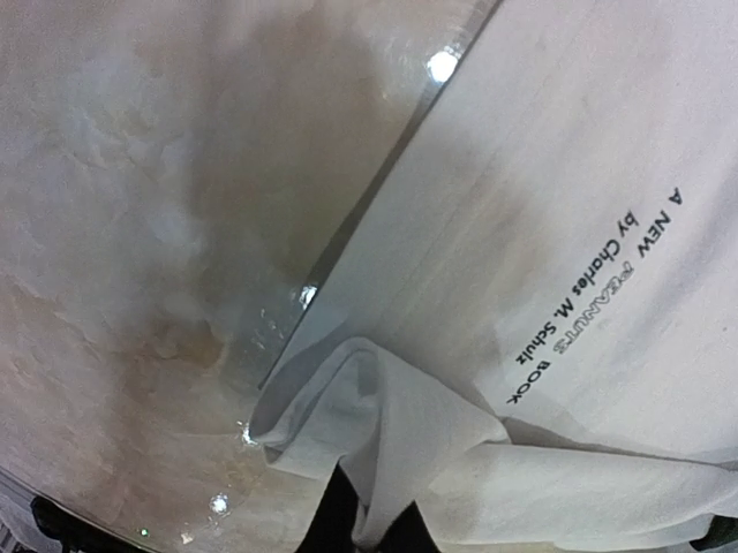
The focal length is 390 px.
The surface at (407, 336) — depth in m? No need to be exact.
Approximately 0.12 meters
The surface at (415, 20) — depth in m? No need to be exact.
Approximately 0.08 meters
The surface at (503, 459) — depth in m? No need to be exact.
Approximately 0.14 meters
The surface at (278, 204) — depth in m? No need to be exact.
Approximately 0.10 meters
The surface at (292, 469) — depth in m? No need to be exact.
Approximately 0.15 meters
